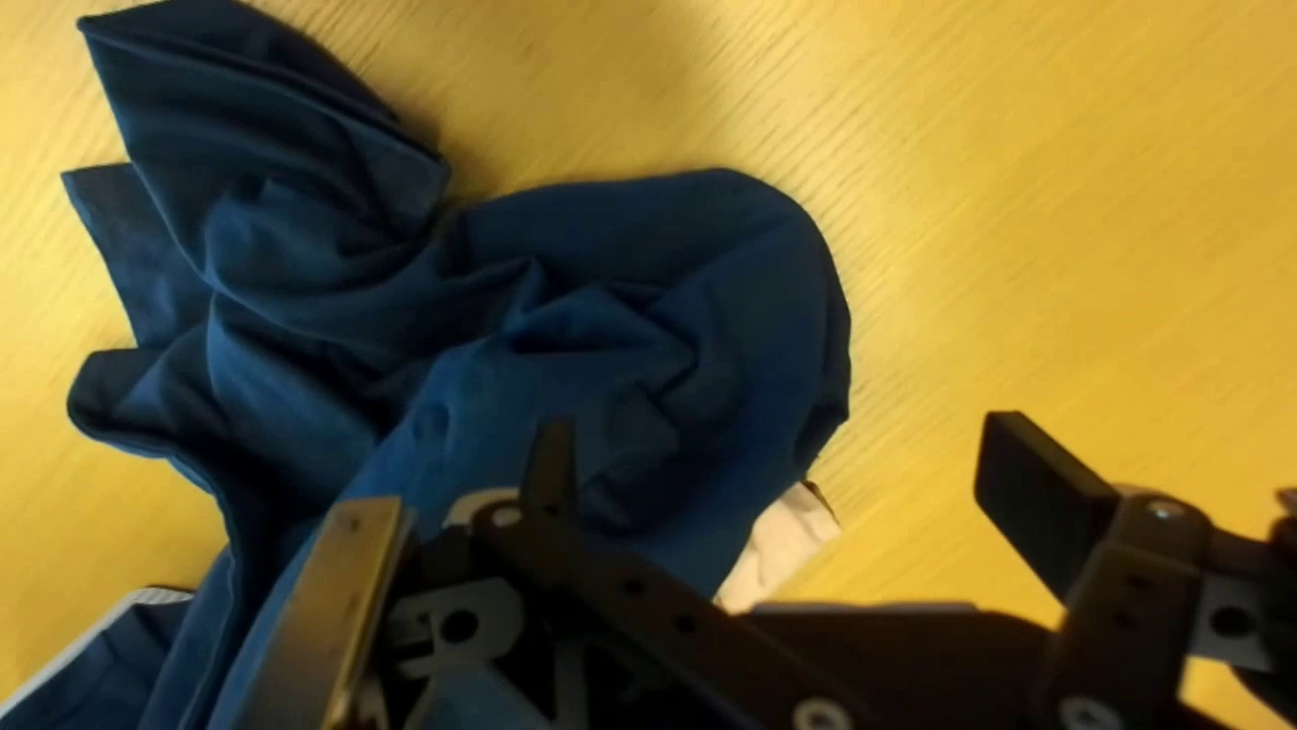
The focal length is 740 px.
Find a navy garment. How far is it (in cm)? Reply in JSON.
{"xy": [371, 327], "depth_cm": 29.3}
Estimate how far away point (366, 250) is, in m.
0.286
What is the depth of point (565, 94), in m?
0.300
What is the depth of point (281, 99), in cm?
28.6
